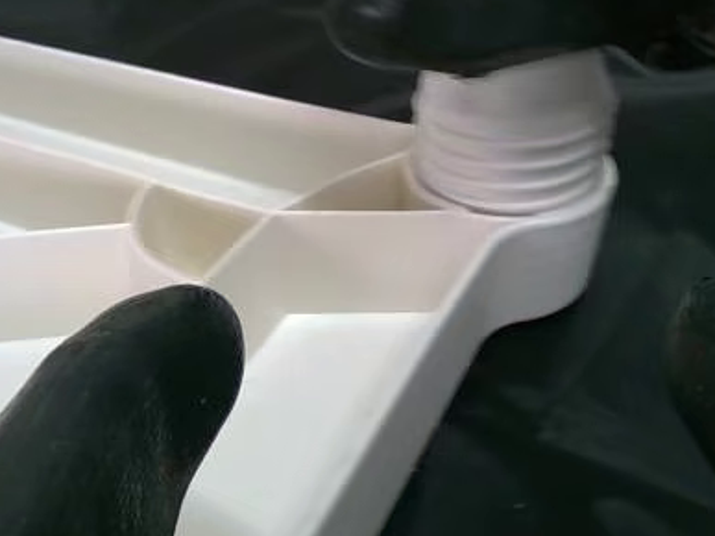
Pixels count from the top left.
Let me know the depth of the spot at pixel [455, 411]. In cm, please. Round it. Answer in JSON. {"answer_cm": 18}
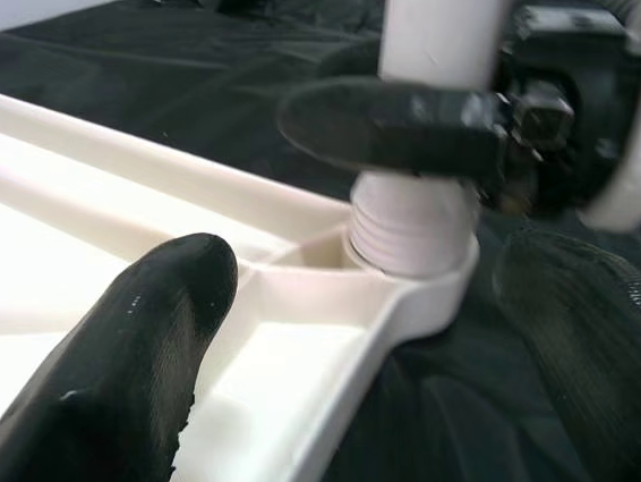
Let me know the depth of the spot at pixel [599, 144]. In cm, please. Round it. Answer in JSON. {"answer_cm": 12}
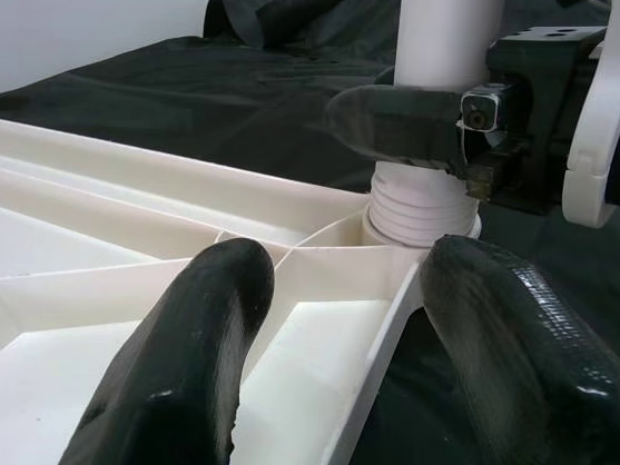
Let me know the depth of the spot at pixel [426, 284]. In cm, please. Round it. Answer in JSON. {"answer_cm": 10}
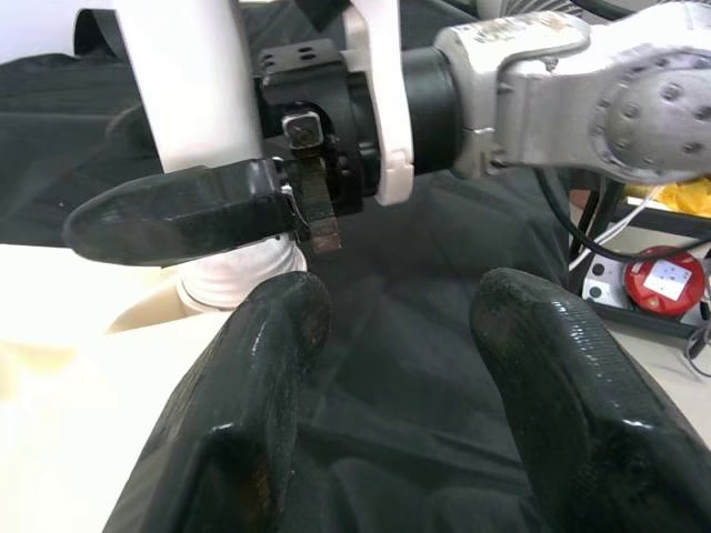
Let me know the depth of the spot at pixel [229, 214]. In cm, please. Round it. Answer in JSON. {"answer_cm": 14}
